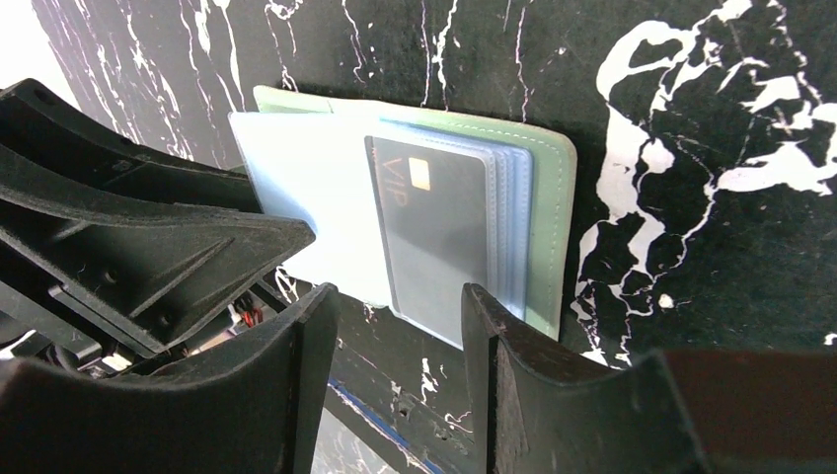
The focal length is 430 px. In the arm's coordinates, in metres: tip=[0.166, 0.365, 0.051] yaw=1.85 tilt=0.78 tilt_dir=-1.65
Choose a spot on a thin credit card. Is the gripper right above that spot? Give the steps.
Thin credit card: at (428, 182)
Spot straight below the gripper: (444, 257)
Gap right in the image ≈ -0.007 m
Gap up in the image ≈ 0.030 m
Image right, in the arm's axes = (cos(yaw), sin(yaw)) = (cos(1.85), sin(1.85)) = (-0.276, 0.961)
Image up, in the arm's axes = (-sin(yaw), cos(yaw)) = (-0.961, -0.276)
Move = gap right · image right + gap up · image up = -0.007 · (-0.276, 0.961) + 0.030 · (-0.961, -0.276) = (-0.027, -0.015) m
Goal = tip + move = (0.166, 0.365) + (-0.027, -0.015) = (0.139, 0.350) m
Length of the move = √((-0.027)² + (-0.015)²) = 0.031 m
Lined up (within 0.02 m)? 0.031 ≥ 0.02, so no
